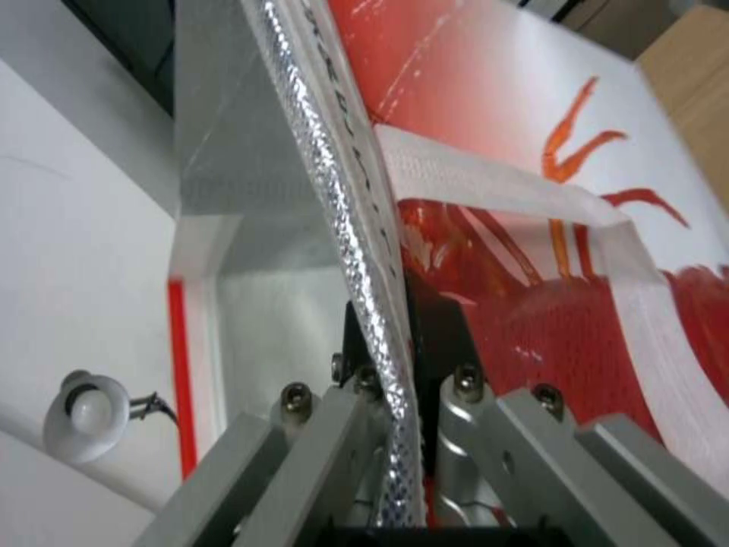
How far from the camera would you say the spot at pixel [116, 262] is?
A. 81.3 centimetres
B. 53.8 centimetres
A. 81.3 centimetres

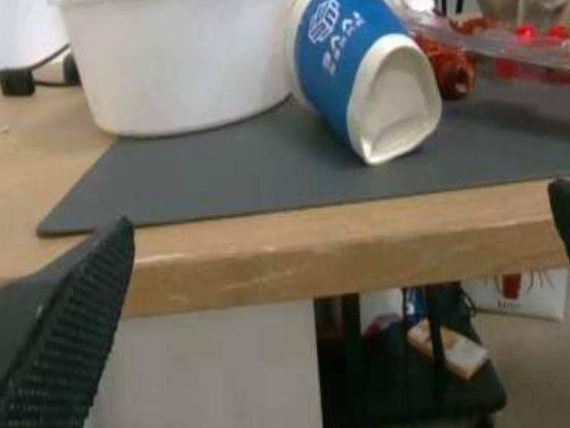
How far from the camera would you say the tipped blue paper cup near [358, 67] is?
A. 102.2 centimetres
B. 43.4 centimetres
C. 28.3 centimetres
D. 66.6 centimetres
C. 28.3 centimetres

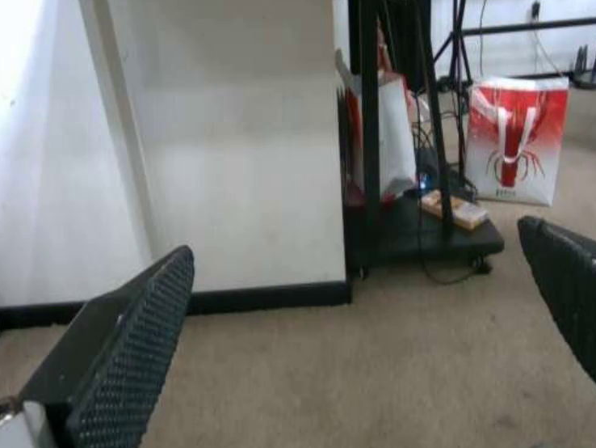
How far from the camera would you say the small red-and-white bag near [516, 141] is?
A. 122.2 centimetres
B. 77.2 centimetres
A. 122.2 centimetres

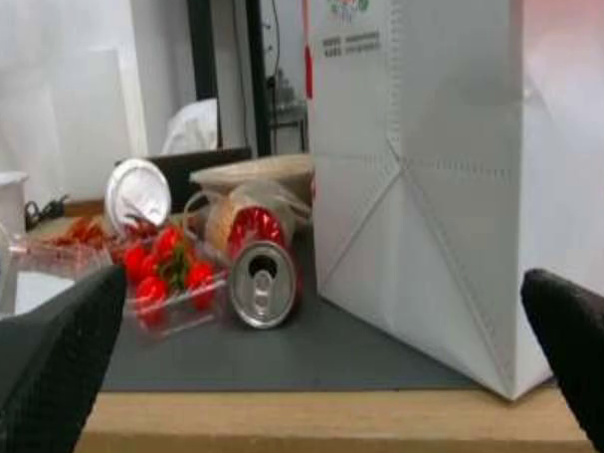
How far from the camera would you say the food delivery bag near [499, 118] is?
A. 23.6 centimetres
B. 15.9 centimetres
A. 23.6 centimetres

